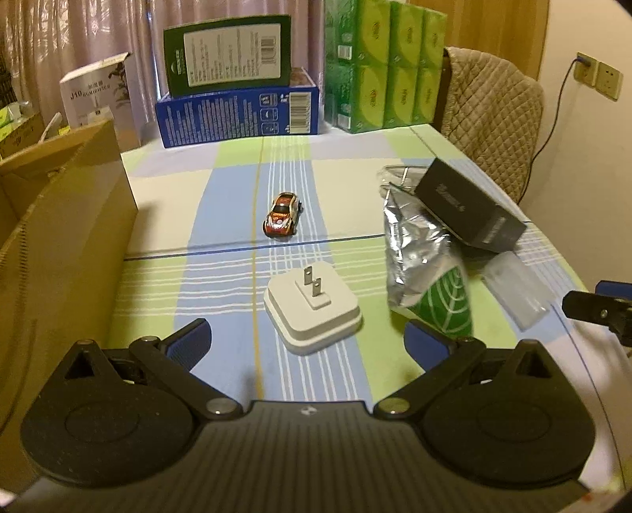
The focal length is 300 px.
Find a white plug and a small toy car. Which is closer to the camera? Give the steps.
White plug: at (312, 309), depth ~ 20.6 cm
Small toy car: at (279, 223), depth ~ 29.5 cm
Depths: 20.6 < 29.5
Closer: white plug
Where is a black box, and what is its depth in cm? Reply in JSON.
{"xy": [481, 223], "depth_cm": 20.9}
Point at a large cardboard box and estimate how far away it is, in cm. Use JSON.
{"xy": [66, 200], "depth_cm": 16.1}
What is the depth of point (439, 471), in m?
0.038
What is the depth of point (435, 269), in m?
0.217
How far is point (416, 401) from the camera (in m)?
0.061
